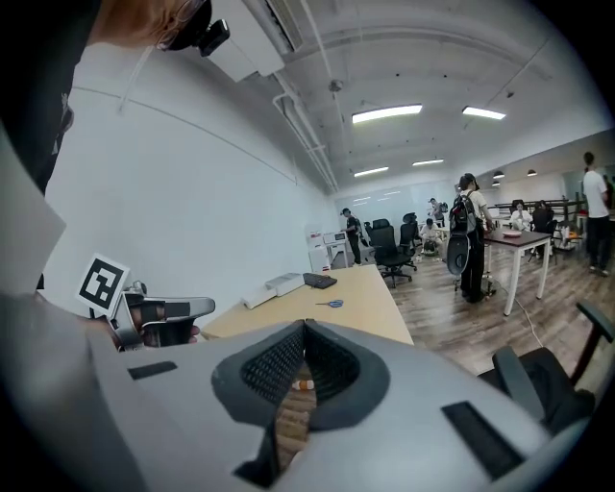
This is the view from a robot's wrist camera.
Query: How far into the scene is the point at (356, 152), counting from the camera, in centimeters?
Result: ~449.4 cm
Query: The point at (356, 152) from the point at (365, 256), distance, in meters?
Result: ~3.705 m
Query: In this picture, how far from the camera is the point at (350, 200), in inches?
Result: ~208.7 in
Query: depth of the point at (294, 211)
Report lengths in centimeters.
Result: ~226.3 cm
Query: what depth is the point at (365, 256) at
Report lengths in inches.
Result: ~181.6 in
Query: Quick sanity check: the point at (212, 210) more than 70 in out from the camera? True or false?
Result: false
